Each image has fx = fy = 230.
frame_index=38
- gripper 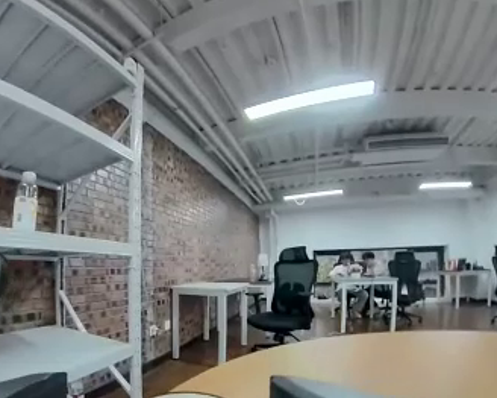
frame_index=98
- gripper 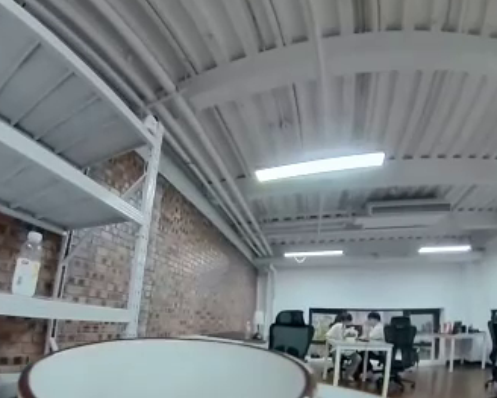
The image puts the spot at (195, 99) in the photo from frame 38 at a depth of 2.63 m.
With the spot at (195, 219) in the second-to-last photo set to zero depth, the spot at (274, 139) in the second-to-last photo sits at 0.99 m.
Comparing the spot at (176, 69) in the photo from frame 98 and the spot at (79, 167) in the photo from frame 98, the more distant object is the spot at (176, 69) in the photo from frame 98.
